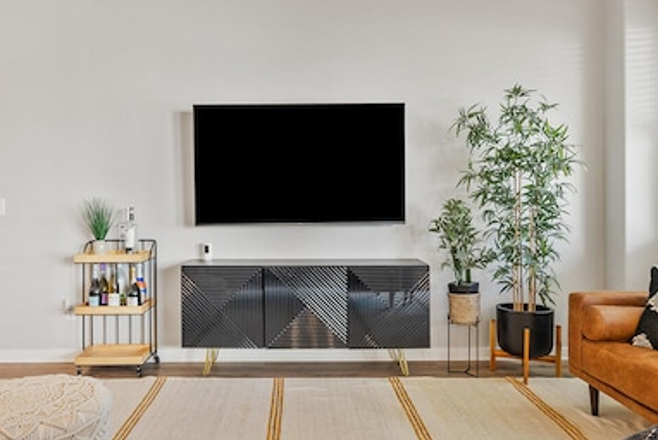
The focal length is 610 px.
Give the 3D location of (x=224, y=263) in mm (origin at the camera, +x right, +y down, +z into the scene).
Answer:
(-674, 273, 3881)

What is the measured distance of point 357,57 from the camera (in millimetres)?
4156

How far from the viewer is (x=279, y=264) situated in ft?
12.6

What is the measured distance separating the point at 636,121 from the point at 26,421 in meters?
3.85

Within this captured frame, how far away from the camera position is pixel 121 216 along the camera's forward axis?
4.09m

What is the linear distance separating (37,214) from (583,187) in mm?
3781

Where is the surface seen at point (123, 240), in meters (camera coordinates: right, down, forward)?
(-1.40, 0.14, 4.06)

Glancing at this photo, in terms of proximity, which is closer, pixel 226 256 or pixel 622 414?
pixel 622 414

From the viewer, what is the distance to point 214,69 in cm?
411

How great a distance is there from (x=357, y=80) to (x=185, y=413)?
2.40 meters

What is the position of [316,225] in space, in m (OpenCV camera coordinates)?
(-0.09, 0.03, 4.17)

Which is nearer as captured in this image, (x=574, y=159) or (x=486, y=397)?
(x=486, y=397)

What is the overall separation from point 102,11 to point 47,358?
2.40 metres

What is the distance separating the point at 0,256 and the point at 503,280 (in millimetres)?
3431

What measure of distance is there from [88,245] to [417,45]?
2607 millimetres

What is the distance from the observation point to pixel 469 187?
4.17 metres

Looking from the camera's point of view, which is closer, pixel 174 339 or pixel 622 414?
pixel 622 414

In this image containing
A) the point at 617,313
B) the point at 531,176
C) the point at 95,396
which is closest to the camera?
the point at 95,396

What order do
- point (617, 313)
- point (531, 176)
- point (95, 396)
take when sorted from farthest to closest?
1. point (531, 176)
2. point (617, 313)
3. point (95, 396)

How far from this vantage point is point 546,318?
12.3 ft

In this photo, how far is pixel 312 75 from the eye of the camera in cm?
415

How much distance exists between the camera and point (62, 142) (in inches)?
160

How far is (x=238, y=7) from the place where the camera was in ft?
13.5
